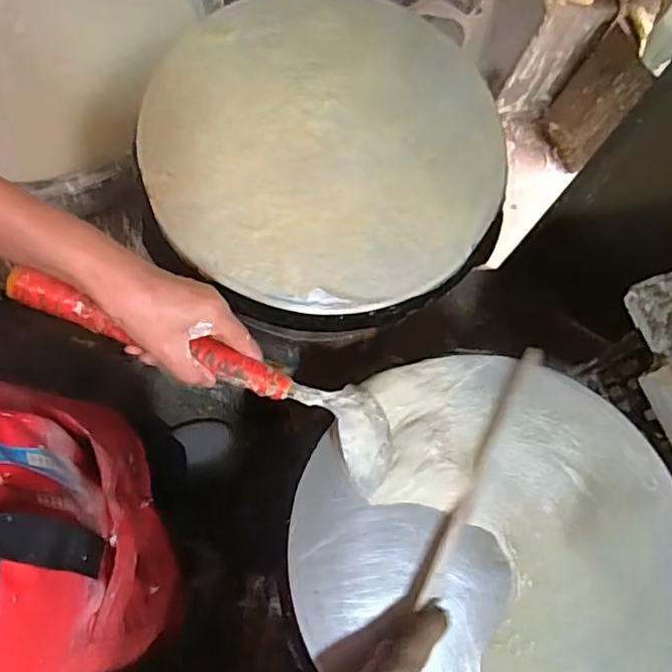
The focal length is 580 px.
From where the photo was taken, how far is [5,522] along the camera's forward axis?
0.337 m

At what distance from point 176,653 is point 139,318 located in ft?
3.442

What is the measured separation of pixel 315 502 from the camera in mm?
542

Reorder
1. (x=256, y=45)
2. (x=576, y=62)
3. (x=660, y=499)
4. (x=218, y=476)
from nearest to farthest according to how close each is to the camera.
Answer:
(x=660, y=499) → (x=256, y=45) → (x=218, y=476) → (x=576, y=62)

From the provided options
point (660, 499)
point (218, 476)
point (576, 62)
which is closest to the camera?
point (660, 499)

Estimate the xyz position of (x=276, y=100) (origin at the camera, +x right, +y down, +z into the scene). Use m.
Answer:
(-0.065, -0.246, 0.646)

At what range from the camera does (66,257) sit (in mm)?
391

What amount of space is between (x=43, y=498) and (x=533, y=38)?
1635 millimetres

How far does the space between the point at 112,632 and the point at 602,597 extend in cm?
46.5

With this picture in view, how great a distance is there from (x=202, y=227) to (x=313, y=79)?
0.672 feet

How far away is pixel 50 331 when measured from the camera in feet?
4.515

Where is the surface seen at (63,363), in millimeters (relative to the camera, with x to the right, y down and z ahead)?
(-672, 72, 1375)

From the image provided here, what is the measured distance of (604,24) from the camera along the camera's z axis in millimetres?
1537

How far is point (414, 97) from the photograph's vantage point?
26.46 inches

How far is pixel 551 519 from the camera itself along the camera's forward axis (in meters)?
0.547

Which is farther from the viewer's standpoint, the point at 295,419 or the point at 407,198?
the point at 295,419

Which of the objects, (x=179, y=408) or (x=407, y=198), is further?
(x=179, y=408)

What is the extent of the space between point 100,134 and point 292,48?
0.426 m

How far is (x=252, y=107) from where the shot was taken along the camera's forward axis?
0.644 meters

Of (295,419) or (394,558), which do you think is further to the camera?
(295,419)

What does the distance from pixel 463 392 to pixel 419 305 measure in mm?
107

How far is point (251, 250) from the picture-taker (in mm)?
606

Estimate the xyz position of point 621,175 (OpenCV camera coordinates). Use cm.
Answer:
(55.3, -30.5, 121.9)
